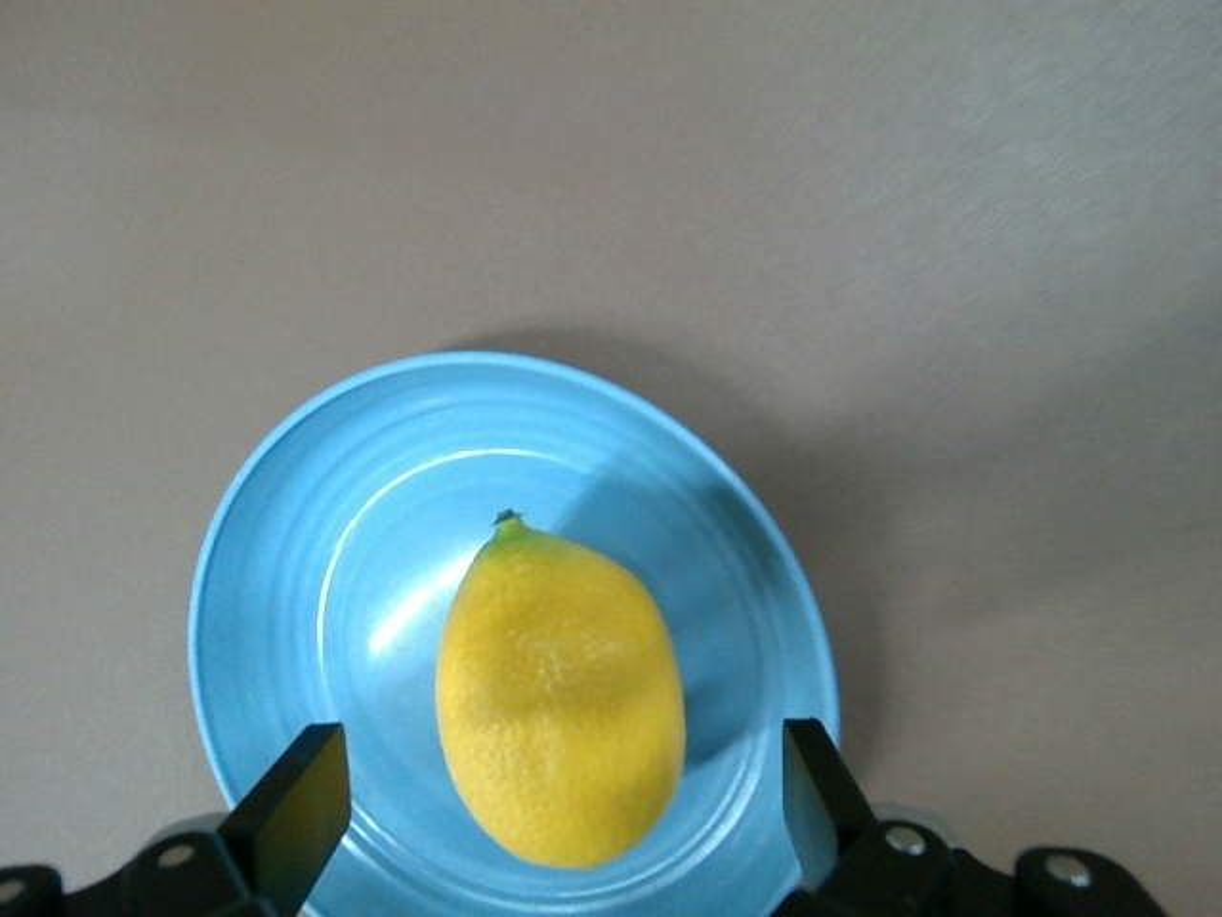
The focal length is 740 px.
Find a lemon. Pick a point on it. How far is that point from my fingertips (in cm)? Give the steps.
Where the fingertips would meet: pixel (567, 730), depth ≈ 16.4 cm
Lemon: pixel (560, 696), depth ≈ 16.4 cm
Ahead = object depth − fingertip depth = 16.4 − 16.4 = 0.0 cm
Right of the fingertips ≈ -0.1 cm
Down from the fingertips ≈ -0.8 cm
Straight-line distance = √(ahead² + right² + down²) = √(0.0² + (-0.1)² + (-0.8)²) = 0.8 cm
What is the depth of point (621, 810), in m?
0.167
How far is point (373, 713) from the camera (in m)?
0.234
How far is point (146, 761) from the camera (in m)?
0.270
